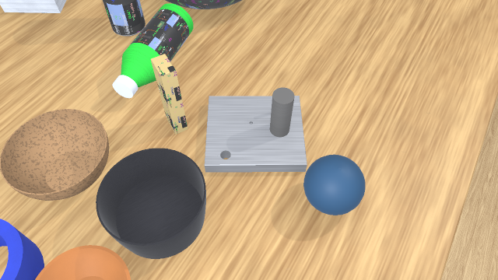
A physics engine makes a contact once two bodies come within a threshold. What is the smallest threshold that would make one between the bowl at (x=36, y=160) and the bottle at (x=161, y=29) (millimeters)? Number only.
63

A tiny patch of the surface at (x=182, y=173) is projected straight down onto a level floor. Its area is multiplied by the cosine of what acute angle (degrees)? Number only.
83

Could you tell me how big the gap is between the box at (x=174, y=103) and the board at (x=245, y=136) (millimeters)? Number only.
27

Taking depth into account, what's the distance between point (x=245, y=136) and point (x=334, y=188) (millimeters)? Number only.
139

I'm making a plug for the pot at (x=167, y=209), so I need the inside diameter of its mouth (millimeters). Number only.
107

